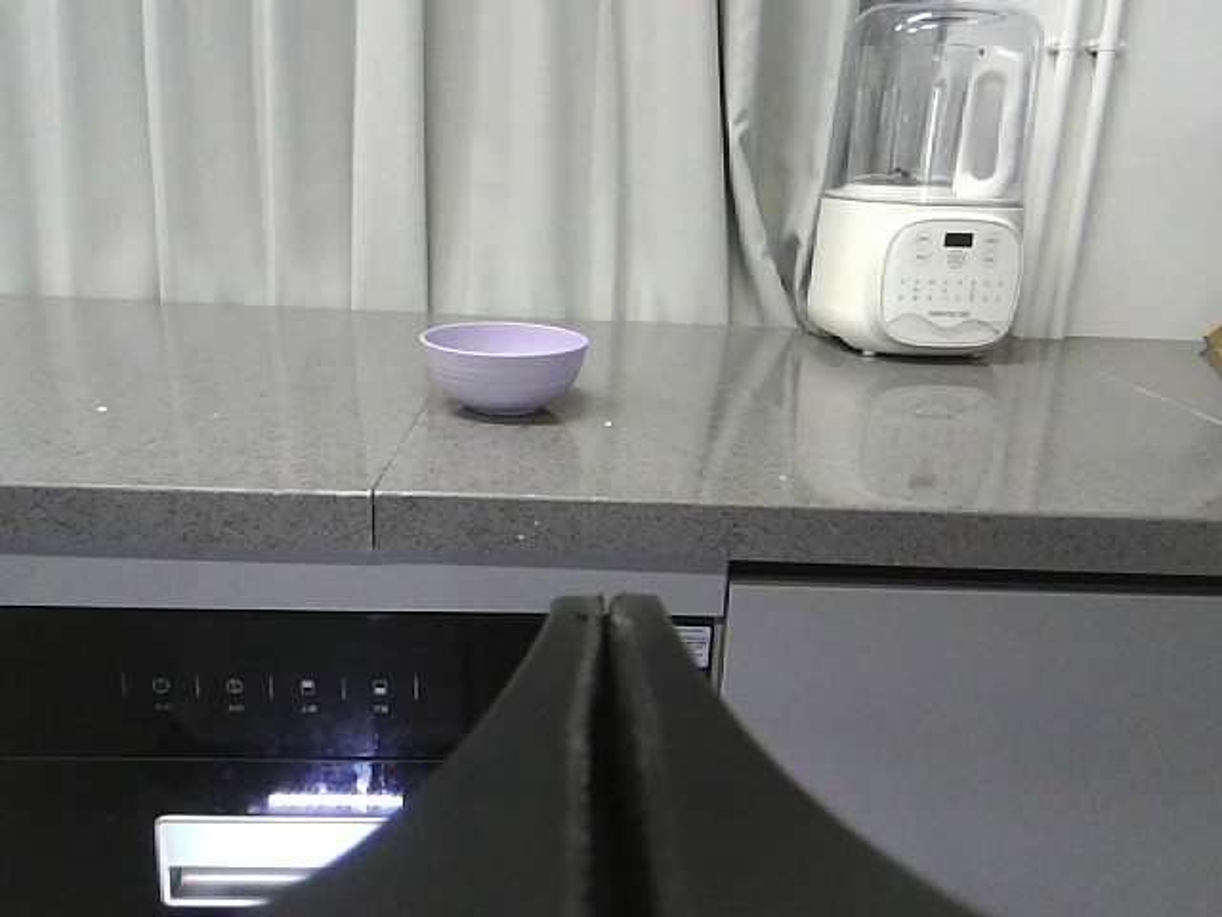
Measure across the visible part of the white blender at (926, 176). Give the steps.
Physical size ~ 23.1 cm
Edge pixels: (829, 167), (1022, 185)
Size in pixels = sqrt((1022 - 829)**2 + (185 - 167)**2) = 194 px
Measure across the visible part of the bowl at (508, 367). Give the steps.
Physical size ~ 11.6 cm
Edge pixels: (428, 367), (579, 367)
Size in pixels = 579 - 428 = 151 px
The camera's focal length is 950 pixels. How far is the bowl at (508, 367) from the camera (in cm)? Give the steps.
Distance = focal length * physical size / size in pixels = 950 * 11.6 / 151 = 73.0 cm
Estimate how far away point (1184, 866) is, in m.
0.70
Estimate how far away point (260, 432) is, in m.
0.69
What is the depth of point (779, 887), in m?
0.06
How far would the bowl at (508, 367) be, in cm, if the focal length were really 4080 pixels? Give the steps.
Distance = focal length * physical size / size in pixels = 4080 * 11.6 / 151 = 313.4 cm
